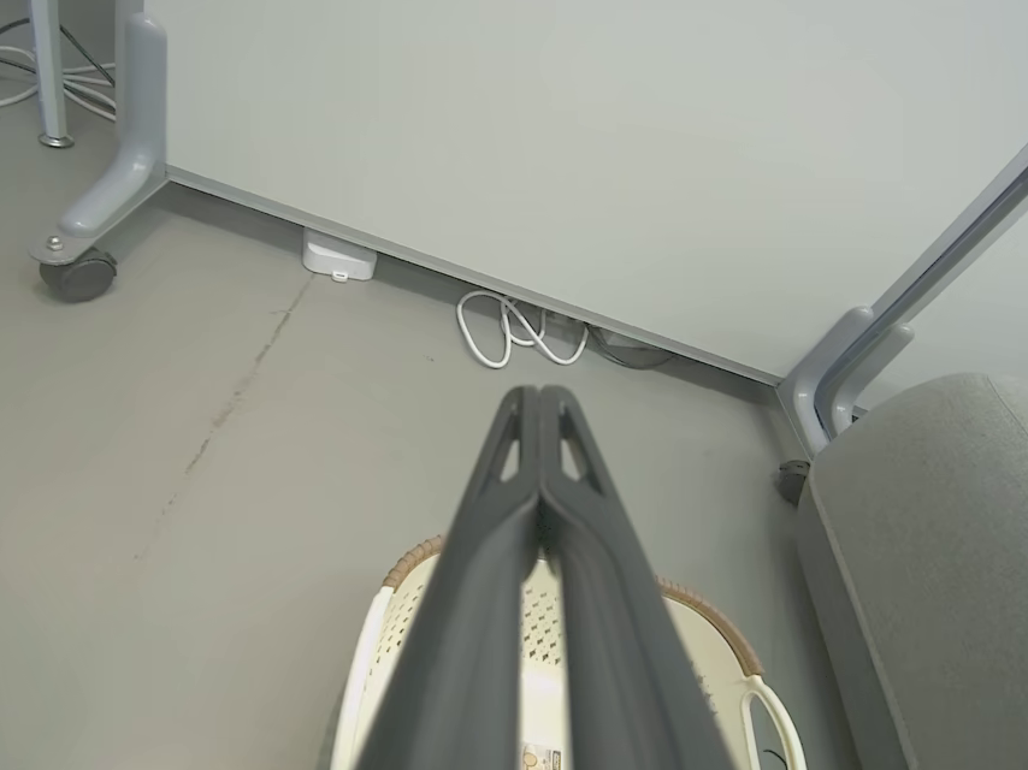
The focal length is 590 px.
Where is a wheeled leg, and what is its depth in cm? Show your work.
Pixel: (77, 270)
Endpoints: (62, 297), (167, 53)
Span in the image = √((167 − 62)² + (297 − 53)²) = 266 px
Physical span ≈ 28.2 cm
Depth = focal length × physical span ÷ span in the image = 590 × 28.2 ÷ 266 = 62.5 cm
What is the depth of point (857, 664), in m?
0.567
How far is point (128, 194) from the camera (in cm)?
64.0
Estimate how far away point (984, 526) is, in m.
0.493
